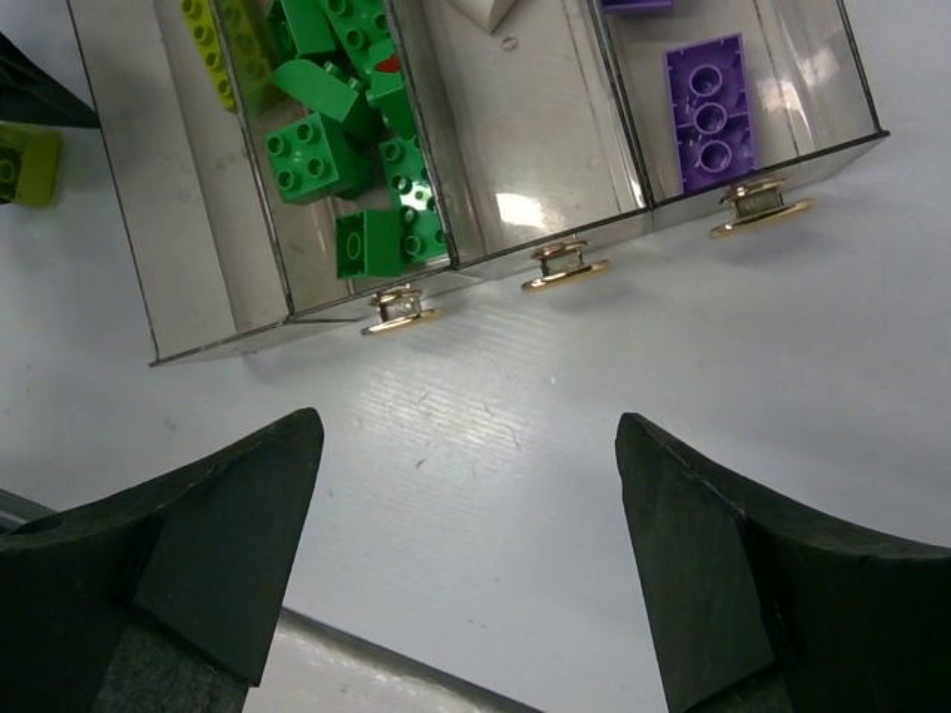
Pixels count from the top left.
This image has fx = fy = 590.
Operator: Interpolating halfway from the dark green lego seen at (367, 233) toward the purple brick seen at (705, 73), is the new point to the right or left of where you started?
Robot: Right
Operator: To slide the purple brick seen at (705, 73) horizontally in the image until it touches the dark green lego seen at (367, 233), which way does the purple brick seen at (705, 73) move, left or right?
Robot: Left
